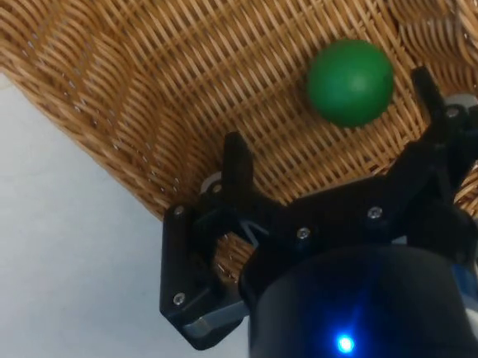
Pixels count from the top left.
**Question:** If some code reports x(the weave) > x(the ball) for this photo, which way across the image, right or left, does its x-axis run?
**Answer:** left

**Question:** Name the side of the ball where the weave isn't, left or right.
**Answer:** right

